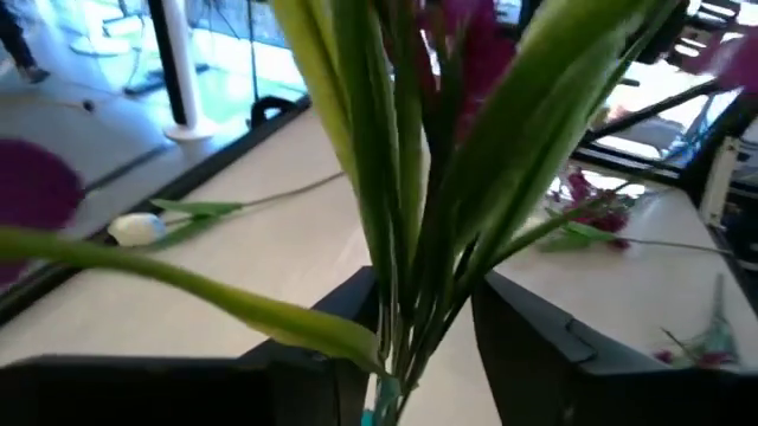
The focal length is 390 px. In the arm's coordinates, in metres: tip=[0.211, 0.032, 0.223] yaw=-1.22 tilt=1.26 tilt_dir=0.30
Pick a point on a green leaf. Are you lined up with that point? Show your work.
Green leaf: pixel (309, 329)
Going straight down, the gripper lands at: (418, 283)
Offset right in the picture ≈ -0.026 m
Offset up in the picture ≈ -0.034 m
Picture right, in the arm's axes = (cos(yaw), sin(yaw)) = (cos(-1.22), sin(-1.22)) = (0.344, -0.939)
Picture up, in the arm's axes = (-sin(yaw), cos(yaw)) = (0.939, 0.344)
Move = offset right * picture right + offset up * picture up = -0.026 * (0.344, -0.939) + (-0.034) * (0.939, 0.344) = (-0.041, 0.013) m
New position = tip + move = (0.211, 0.032) + (-0.041, 0.013) = (0.170, 0.045) m
Length of the move = sqrt((-0.041)^2 + 0.013^2) = 0.043 m
Lined up (within 0.02 m)? 0.043 >= 0.02, so no
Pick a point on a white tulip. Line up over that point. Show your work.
White tulip: pixel (137, 228)
Going straight down, the gripper lands at: (418, 283)
Offset right in the picture ≈ -0.233 m
Offset up in the picture ≈ 0.224 m
Picture right, in the arm's axes = (cos(yaw), sin(yaw)) = (cos(-1.22), sin(-1.22)) = (0.344, -0.939)
Picture up, in the arm's axes = (-sin(yaw), cos(yaw)) = (0.939, 0.344)
Move = offset right * picture right + offset up * picture up = -0.233 * (0.344, -0.939) + 0.224 * (0.939, 0.344) = (0.130, 0.296) m
New position = tip + move = (0.211, 0.032) + (0.130, 0.296) = (0.341, 0.328) m
Length of the move = sqrt(0.130^2 + 0.296^2) = 0.323 m
Already lined up (within 0.02 m)? 0.323 >= 0.02, so no
